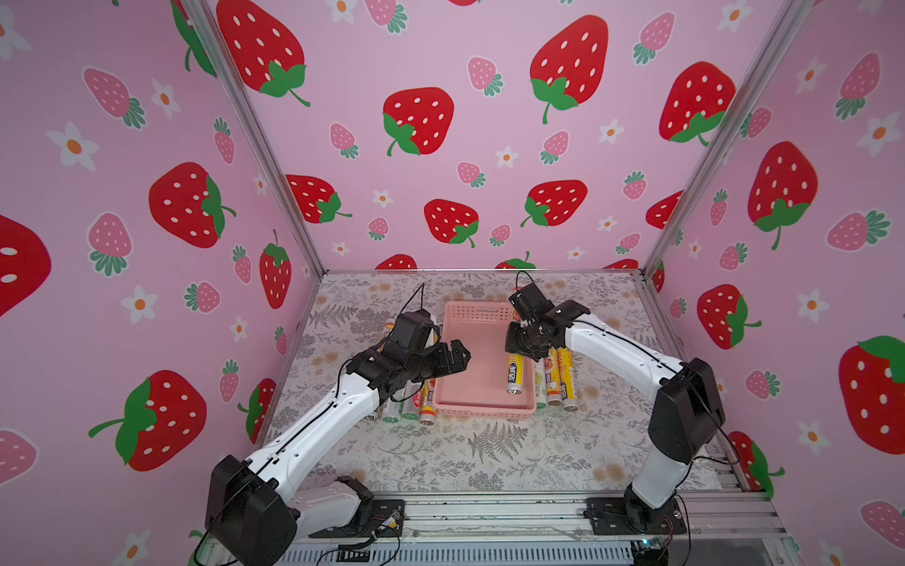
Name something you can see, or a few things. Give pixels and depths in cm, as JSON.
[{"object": "aluminium rail frame", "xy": [431, 518], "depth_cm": 76.7}]
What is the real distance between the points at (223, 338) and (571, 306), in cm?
79.9
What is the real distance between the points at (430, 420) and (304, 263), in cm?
71.5
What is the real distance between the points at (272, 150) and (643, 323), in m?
1.20
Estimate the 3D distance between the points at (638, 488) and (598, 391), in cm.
32.2
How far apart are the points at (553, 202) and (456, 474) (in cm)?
82.0
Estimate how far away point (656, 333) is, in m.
1.08
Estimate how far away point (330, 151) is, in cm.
92.9
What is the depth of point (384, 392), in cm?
54.9
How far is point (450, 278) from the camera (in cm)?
122.1
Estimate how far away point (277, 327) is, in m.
1.00
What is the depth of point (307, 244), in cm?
114.2
